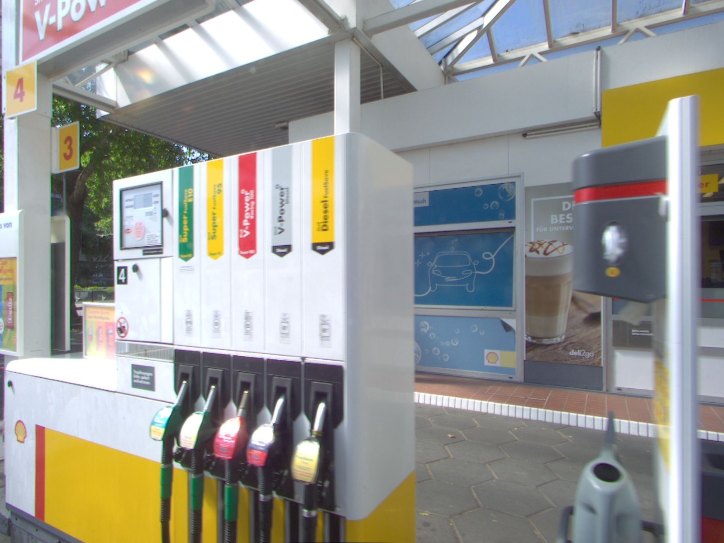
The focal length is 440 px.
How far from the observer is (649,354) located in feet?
18.5

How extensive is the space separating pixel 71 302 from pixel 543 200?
5.63 metres

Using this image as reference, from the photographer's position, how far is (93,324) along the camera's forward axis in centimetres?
249

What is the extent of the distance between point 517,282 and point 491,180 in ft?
4.73

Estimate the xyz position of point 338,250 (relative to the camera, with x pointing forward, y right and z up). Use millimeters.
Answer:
(1672, -90, 75)

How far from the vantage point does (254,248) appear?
5.40 feet

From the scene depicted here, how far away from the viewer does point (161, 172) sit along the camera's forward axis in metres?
1.74

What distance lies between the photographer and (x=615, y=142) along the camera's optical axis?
3.95 feet

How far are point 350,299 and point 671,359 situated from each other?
5.49m

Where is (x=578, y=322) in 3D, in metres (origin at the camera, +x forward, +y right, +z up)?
(5.97, 2.82, -0.65)

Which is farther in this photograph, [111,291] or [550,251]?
[550,251]

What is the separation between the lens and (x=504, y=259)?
651 centimetres

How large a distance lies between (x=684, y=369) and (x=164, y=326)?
53.8 ft

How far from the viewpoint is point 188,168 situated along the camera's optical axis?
5.73 feet

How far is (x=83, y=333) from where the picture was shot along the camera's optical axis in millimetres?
2491

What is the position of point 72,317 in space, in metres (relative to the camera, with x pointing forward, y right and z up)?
(2.89, -1.96, -0.30)

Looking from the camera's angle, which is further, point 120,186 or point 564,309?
point 564,309

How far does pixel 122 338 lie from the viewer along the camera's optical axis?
39.3 ft

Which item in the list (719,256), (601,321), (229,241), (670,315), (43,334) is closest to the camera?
(719,256)

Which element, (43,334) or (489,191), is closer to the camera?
(43,334)

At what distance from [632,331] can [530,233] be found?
5.55ft

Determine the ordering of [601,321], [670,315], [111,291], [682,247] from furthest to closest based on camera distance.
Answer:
[682,247] → [601,321] → [670,315] → [111,291]

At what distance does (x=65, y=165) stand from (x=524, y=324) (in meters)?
5.58
